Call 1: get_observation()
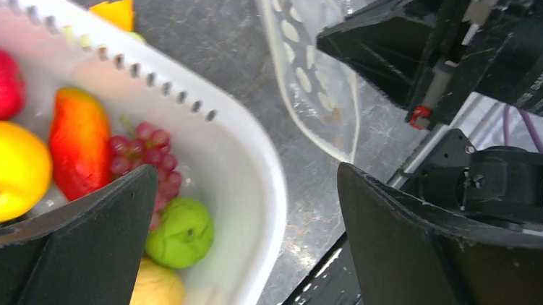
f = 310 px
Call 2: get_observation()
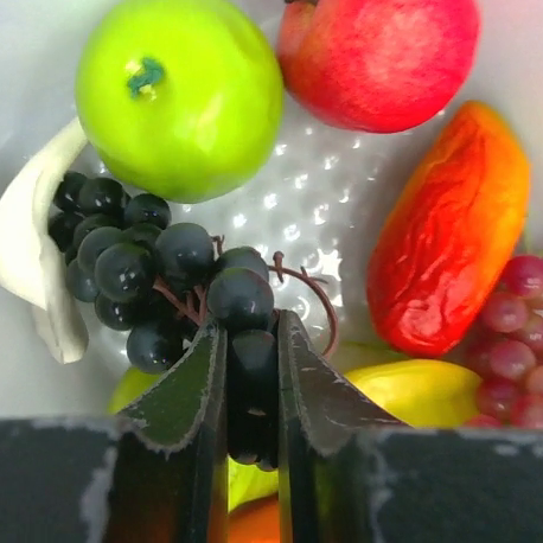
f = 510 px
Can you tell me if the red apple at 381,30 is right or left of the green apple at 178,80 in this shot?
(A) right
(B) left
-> A
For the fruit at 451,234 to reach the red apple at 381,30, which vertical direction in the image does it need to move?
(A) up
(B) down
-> A
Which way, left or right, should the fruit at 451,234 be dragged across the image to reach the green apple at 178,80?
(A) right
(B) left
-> B
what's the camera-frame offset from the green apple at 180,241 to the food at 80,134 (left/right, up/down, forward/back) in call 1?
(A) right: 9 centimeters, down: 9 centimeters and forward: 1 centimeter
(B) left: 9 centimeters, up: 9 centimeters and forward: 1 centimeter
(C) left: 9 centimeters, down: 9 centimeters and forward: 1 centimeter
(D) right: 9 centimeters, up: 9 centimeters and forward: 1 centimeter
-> B
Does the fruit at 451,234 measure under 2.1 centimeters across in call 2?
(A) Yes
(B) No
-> B
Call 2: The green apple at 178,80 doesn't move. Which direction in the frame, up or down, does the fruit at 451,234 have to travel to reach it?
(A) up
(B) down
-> A
